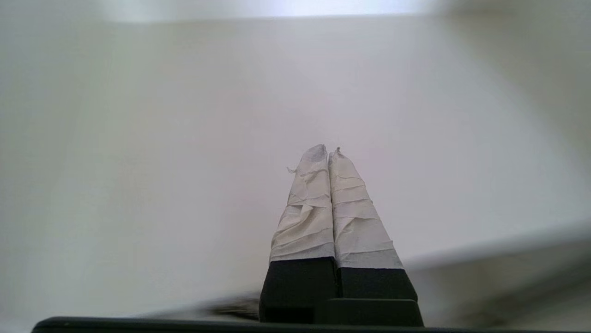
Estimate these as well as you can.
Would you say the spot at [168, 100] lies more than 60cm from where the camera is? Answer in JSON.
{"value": false}

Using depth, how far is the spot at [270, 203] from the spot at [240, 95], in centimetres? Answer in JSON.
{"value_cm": 17.1}

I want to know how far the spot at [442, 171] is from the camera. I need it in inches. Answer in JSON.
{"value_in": 13.6}

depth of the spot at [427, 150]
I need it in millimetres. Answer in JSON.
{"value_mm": 364}

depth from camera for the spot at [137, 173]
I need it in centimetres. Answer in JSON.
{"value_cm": 32.8}

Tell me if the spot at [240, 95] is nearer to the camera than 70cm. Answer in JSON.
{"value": true}

